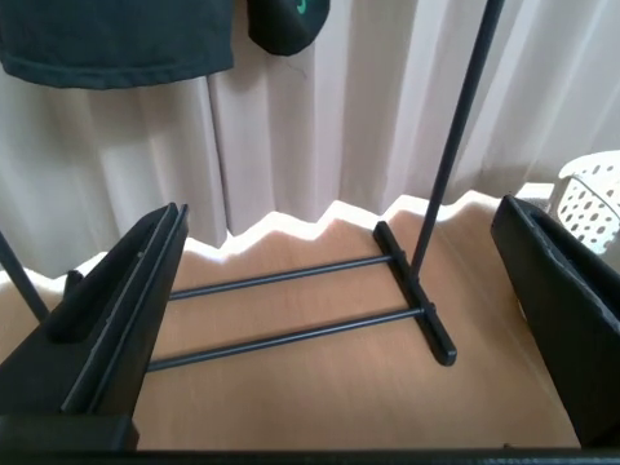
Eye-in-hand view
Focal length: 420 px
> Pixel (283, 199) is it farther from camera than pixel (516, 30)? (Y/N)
Y.
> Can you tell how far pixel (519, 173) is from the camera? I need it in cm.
117.4cm.
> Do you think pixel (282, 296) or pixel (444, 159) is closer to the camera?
Pixel (444, 159).
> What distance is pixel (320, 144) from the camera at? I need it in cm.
97.1cm.
